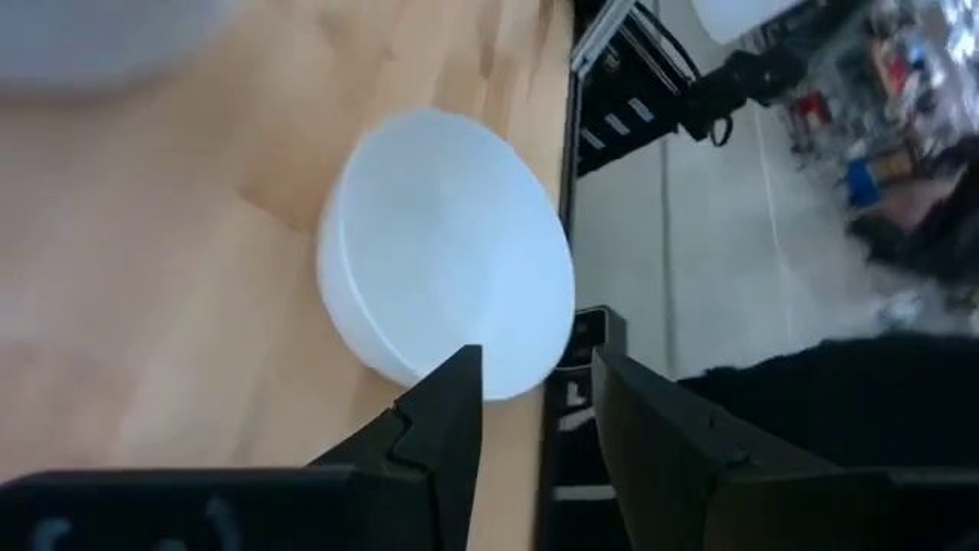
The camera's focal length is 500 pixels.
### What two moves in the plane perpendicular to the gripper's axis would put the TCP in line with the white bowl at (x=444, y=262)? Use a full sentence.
The in-plane displacement from the gripper axis to the white bowl at (x=444, y=262) amounts to 1.7in left and 1.7in down.

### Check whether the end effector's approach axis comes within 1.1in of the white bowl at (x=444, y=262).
No.

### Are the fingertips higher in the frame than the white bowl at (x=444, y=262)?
No.

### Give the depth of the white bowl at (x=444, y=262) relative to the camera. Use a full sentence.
In camera coordinates, the white bowl at (x=444, y=262) has a depth of 12.6in.

